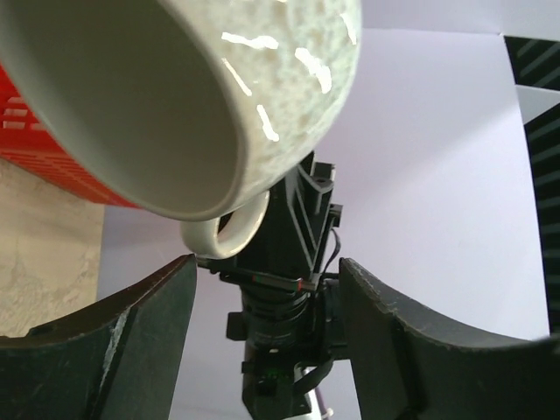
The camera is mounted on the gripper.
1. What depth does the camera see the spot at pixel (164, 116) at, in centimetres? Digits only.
12.7
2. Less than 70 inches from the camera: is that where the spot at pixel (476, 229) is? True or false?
true
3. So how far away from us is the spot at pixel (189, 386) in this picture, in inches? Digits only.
26.3
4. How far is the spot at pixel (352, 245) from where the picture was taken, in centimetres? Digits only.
71.6
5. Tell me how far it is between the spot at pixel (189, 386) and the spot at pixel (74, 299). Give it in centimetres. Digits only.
27.6
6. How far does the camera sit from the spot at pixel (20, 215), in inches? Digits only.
17.0
